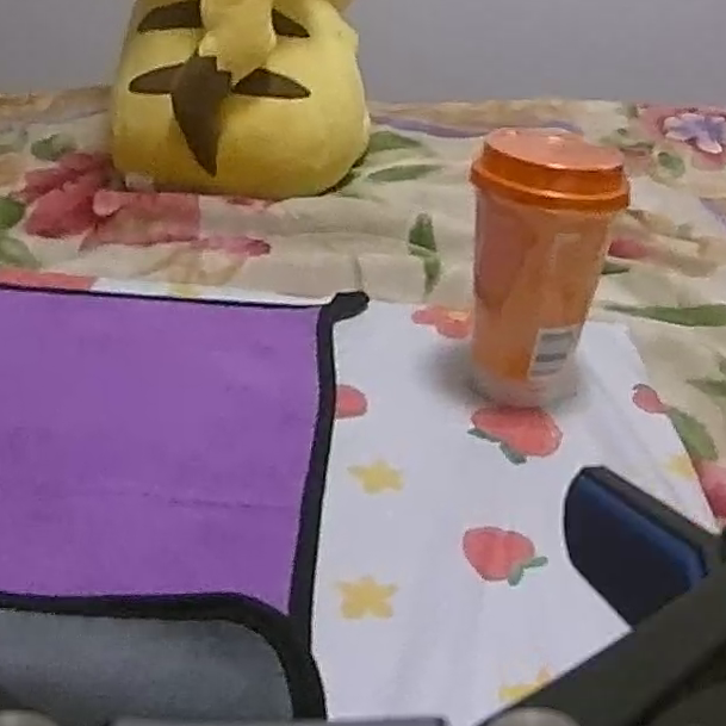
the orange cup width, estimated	6.5cm
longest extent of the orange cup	14.0cm
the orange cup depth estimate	39.9cm
